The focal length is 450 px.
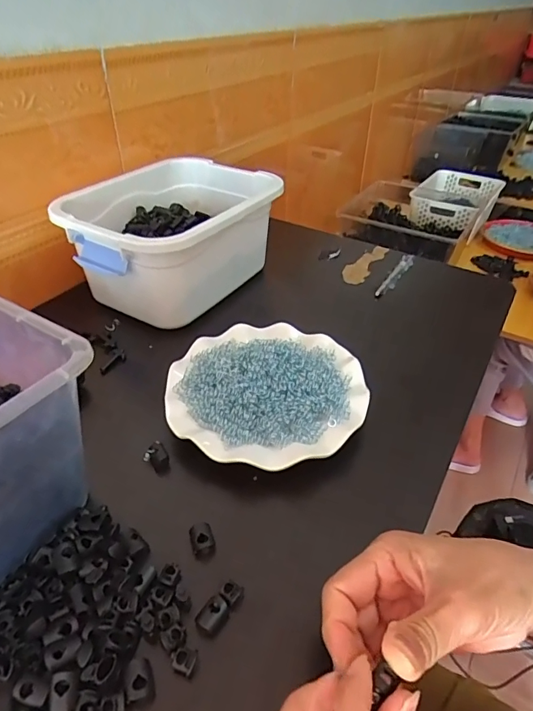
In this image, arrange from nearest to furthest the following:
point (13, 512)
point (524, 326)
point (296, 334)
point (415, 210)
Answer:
1. point (13, 512)
2. point (296, 334)
3. point (524, 326)
4. point (415, 210)

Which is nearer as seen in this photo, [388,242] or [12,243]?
[12,243]

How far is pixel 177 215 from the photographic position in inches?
23.08

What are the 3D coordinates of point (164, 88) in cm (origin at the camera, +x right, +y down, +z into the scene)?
(-14.6, -38.5, 65.1)

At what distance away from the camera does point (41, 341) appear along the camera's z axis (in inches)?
11.42

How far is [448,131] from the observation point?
1.604 m

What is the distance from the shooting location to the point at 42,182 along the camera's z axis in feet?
1.671

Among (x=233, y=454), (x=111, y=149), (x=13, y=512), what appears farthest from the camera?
(x=111, y=149)

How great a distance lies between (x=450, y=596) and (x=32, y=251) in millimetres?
526

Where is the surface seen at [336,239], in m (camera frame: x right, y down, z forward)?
(0.108, -0.180, 0.702)

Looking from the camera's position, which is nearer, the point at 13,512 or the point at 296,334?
the point at 13,512

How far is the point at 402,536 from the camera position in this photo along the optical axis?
26.3cm

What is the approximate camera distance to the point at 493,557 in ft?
0.808

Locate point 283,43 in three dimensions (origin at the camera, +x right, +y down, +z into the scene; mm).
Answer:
(29, -516, 748)

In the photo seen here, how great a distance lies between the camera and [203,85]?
674 millimetres

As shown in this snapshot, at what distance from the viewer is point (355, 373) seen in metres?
0.439

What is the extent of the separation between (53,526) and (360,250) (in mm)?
541

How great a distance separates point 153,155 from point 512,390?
3.716 feet

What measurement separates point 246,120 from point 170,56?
310mm

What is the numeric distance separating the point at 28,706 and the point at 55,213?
0.423 metres

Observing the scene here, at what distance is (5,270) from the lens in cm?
51.6

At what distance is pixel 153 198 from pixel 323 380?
376 millimetres
